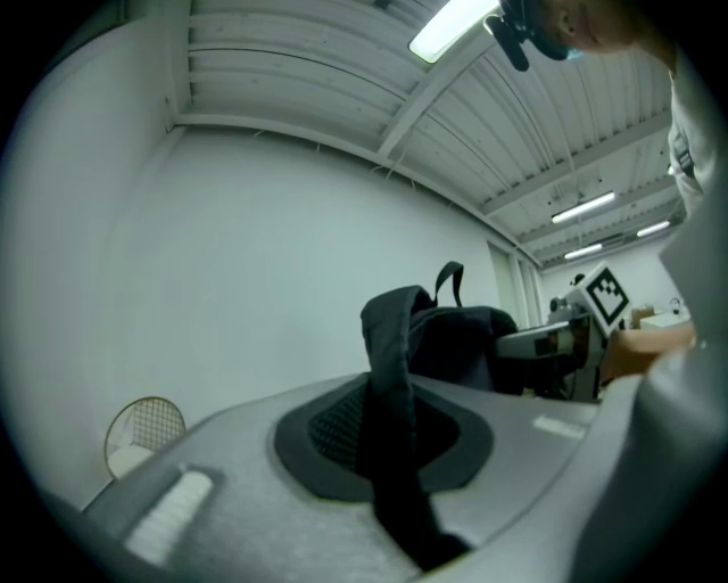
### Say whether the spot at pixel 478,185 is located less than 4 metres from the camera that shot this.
Yep.

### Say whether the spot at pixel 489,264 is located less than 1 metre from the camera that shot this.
Nope.

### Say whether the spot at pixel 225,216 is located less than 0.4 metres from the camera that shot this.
Nope.

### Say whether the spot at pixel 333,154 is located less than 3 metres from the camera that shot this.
Yep.

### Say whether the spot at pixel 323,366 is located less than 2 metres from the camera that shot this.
Yep.

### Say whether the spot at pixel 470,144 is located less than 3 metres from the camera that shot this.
Yep.

